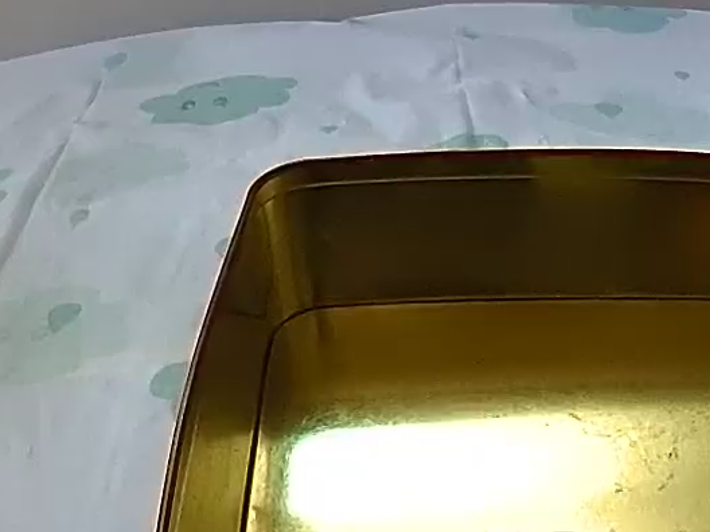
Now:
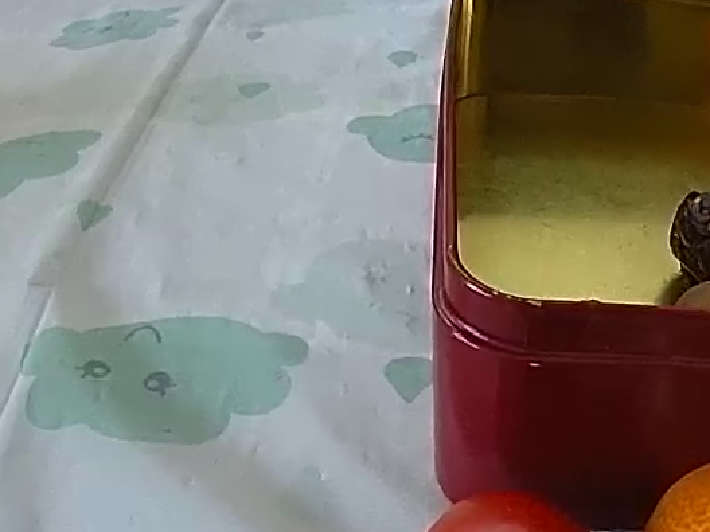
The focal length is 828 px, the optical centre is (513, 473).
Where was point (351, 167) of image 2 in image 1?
[144, 462]
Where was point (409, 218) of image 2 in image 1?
out of view
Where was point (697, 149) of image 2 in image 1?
[575, 379]
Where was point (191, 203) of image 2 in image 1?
out of view
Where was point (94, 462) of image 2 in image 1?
out of view
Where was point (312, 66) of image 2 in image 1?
[128, 272]
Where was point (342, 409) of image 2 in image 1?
out of view
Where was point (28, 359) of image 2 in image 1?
out of view
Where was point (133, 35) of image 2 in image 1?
out of view
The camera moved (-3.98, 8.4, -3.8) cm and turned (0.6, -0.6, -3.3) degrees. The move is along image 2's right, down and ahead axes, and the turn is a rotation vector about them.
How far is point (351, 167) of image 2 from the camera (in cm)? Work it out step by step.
Match in image 1: (144, 462)
Lens distortion: too large to triangulate
Estimated depth ≈ 22.8 cm
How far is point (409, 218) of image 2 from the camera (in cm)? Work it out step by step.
Match in image 1: out of view, so can't triangulate
Estimated depth ≈ 21.3 cm
